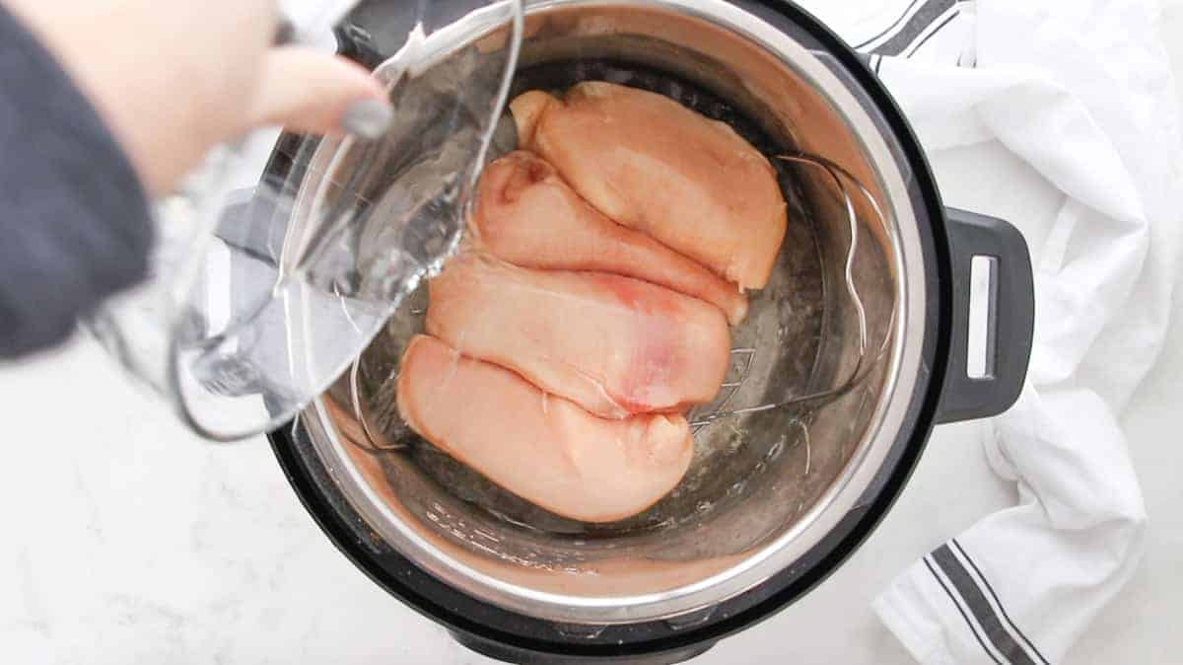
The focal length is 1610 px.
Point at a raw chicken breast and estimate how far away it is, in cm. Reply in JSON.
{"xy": [584, 333], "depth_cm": 71.5}
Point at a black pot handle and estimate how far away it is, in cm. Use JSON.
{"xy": [999, 320], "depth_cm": 68.2}
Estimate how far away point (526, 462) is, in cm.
69.8
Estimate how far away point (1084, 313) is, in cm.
80.4
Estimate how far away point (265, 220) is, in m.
0.635
